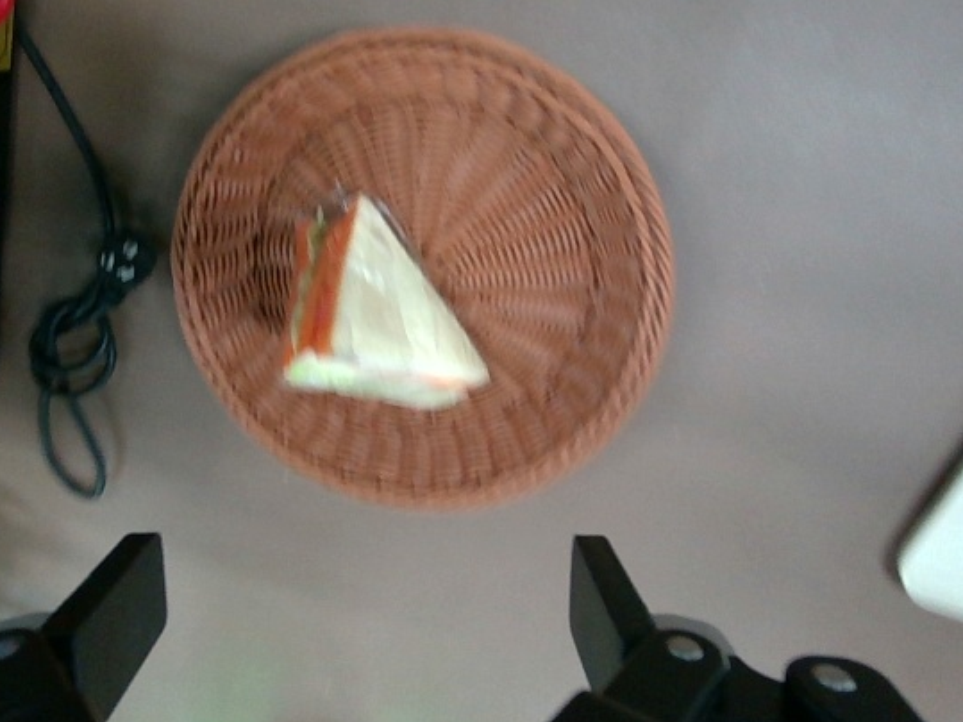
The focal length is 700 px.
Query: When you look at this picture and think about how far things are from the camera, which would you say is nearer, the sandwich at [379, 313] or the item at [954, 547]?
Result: The sandwich.
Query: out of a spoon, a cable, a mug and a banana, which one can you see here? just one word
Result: cable
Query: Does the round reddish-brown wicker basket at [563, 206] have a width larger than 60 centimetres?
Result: No.
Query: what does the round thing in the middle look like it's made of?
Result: woven wicker
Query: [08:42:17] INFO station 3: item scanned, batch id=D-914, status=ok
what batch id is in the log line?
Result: D-914
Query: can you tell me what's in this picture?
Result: a wrapped triangular sandwich sits in a round wicker basket on a grey surface, with a dark looped cord to the left and black gripper fingers along the bottom.
